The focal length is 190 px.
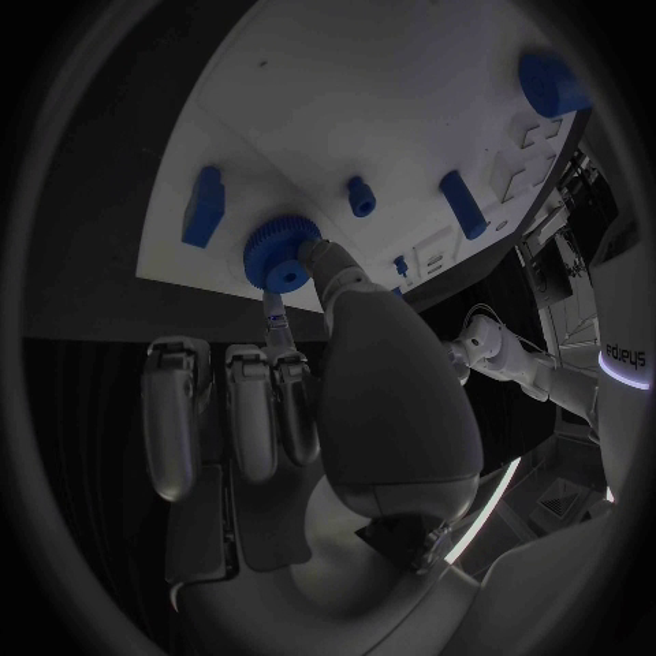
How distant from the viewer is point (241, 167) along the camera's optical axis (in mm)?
74

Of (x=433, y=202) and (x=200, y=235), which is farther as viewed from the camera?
(x=433, y=202)

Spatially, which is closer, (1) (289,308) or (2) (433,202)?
(2) (433,202)

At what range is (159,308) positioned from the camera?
0.141 meters

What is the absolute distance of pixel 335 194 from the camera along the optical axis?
0.095 meters

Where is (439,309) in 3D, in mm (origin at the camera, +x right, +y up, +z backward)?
(736, 88, -1036)

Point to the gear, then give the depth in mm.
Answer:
(283,252), 120 mm

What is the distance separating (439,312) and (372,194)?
1.186 meters

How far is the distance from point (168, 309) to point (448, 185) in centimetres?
26.0

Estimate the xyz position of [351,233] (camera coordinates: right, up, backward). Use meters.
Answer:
(0.021, 0.056, -0.130)

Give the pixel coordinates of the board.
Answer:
(356,96)

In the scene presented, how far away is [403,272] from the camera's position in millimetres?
215

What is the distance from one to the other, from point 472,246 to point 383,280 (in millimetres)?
168

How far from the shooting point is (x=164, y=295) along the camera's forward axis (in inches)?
5.19

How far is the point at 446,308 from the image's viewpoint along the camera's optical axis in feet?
3.414

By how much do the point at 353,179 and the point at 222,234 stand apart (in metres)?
0.087

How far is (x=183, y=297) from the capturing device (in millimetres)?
147

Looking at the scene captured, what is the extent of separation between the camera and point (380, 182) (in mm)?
94

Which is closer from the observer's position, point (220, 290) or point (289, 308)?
point (220, 290)
